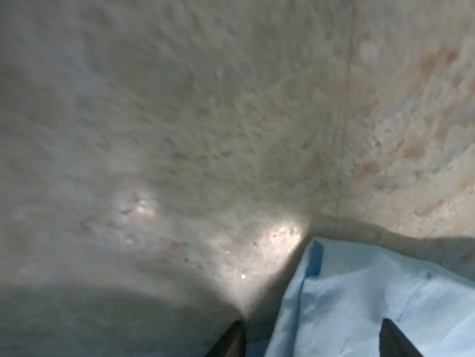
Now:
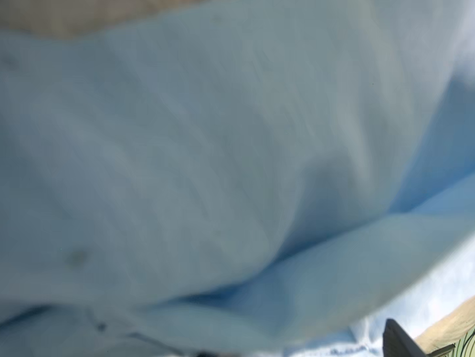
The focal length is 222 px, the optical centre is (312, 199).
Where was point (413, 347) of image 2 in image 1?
on the gripper
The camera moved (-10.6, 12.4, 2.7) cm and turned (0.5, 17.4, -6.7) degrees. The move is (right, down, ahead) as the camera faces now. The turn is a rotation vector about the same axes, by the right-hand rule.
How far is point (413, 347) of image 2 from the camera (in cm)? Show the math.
In image 1: it moves with the camera, so can't triangulate
Depth by eye ≈ 7.5 cm
